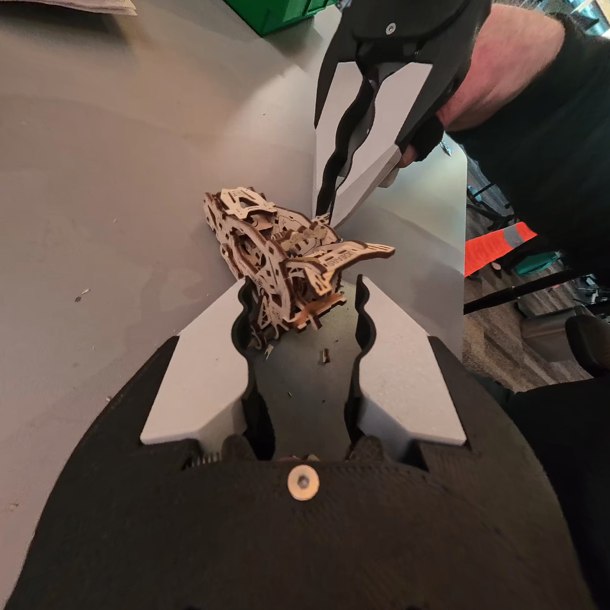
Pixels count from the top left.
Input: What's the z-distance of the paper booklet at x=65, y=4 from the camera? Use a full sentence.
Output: The paper booklet at x=65, y=4 has a depth from the camera of 155 millimeters.
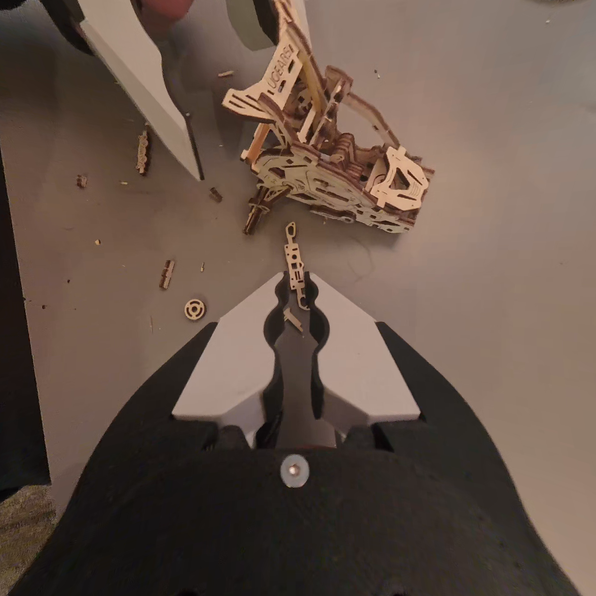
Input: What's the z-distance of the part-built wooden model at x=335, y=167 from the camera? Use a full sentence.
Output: The part-built wooden model at x=335, y=167 has a depth from the camera of 124 millimeters.
